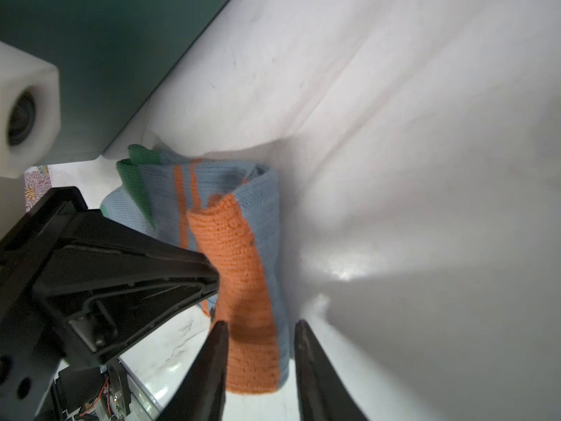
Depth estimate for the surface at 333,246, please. 9.6 centimeters
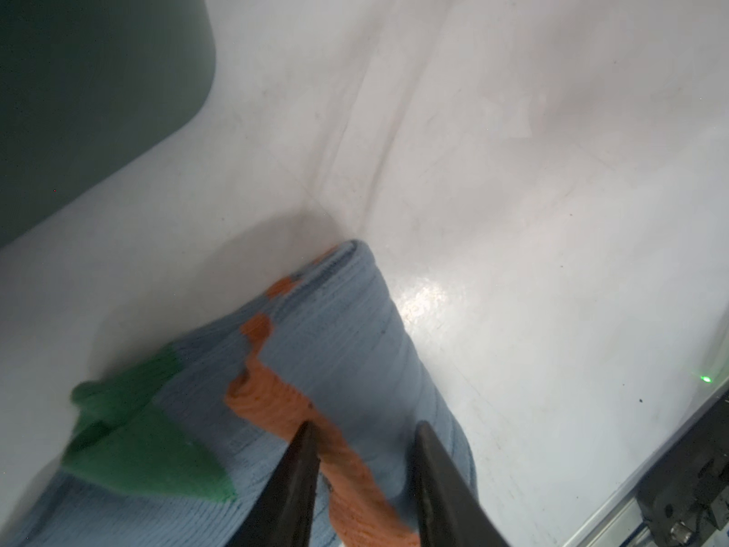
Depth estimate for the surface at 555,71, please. 12.7 centimeters
